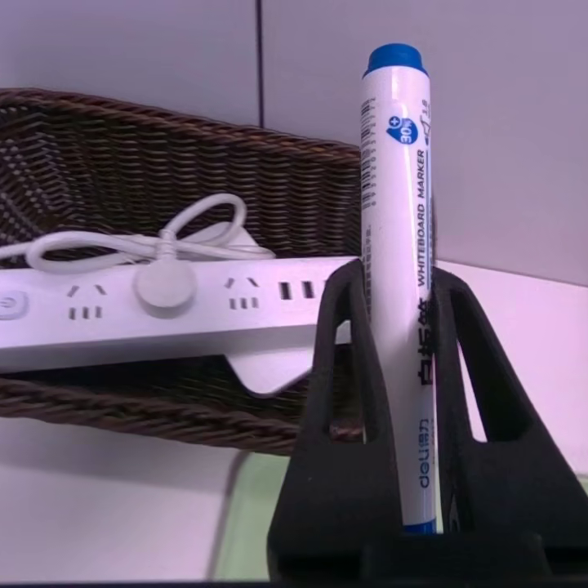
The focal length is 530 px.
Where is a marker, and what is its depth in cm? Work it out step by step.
Location: (398, 244)
Endpoints: (367, 289), (431, 287)
Size in pixels = sqrt((431 - 367)**2 + (289 - 287)**2) = 64 px
Real size ~ 1.5 cm
Distance = focal length * real size / size in pixels = 530 * 1.5 / 64 = 12.4 cm
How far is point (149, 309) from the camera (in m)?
0.287
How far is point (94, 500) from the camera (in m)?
0.319
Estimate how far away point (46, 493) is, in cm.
31.6
